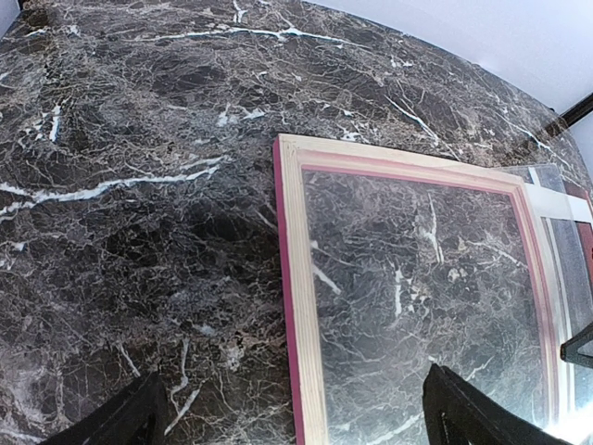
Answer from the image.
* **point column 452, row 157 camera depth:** 13.0 inches
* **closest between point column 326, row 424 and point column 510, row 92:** Point column 326, row 424
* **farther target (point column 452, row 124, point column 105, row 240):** Point column 452, row 124
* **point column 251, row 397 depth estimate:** 7.3 inches
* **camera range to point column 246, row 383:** 7.4 inches
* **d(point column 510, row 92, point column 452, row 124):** 11.0 inches
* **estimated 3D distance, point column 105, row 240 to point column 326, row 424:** 7.8 inches
